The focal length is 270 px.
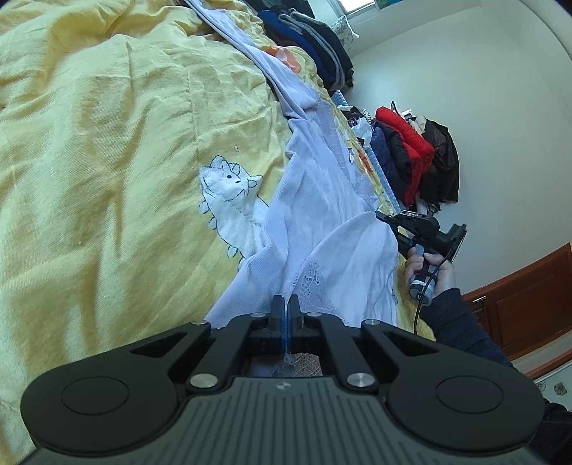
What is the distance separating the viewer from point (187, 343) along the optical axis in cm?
7.6

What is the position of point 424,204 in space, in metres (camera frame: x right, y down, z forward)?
(1.046, -0.254, 1.786)

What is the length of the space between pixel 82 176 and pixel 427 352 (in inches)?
5.20

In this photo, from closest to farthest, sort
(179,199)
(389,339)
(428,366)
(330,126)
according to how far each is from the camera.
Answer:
1. (428,366)
2. (389,339)
3. (179,199)
4. (330,126)

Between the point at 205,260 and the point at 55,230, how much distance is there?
0.071 meters

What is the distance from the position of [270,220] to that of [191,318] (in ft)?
0.280

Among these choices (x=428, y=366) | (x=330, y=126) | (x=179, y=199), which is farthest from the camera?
(x=330, y=126)

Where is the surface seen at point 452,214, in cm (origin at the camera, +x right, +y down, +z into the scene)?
(147.9, -21.3, 201.1)

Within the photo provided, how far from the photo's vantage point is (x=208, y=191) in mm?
141

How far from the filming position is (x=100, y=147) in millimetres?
86

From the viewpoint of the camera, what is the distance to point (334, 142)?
42.2cm

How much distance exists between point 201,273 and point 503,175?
8.464ft

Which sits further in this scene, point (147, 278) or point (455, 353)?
point (147, 278)

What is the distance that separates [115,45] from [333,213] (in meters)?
0.244

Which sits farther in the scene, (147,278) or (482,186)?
(482,186)

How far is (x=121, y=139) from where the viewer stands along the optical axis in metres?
0.098

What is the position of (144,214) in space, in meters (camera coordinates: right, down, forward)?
(-0.057, -0.010, 0.100)

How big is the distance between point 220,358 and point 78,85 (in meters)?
0.122

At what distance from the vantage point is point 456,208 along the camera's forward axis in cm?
198.2

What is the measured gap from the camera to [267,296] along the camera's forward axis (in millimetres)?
141

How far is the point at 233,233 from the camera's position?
14.6cm

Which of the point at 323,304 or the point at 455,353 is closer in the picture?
the point at 455,353

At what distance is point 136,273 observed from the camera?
89mm
